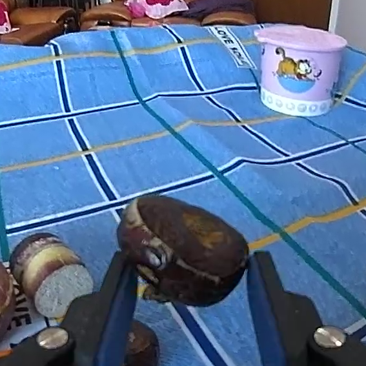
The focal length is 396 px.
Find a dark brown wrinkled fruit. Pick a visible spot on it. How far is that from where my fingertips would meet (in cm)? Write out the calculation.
Where the fingertips would meet: pixel (190, 266), depth ≈ 13.1 cm
Dark brown wrinkled fruit: pixel (182, 250), depth ≈ 10.2 cm
Forward = object depth − fingertip depth = 10.2 − 13.1 = -2.9 cm
Right of the fingertips ≈ -0.2 cm
Down from the fingertips ≈ -1.2 cm
Straight-line distance = √(forward² + right² + down²) = √((-2.9)² + (-0.2)² + (-1.2)²) = 3.1 cm
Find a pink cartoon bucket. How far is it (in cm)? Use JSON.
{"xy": [300, 71], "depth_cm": 39.4}
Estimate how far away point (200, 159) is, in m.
0.31
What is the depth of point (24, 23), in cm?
299.0
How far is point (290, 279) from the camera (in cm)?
20.2
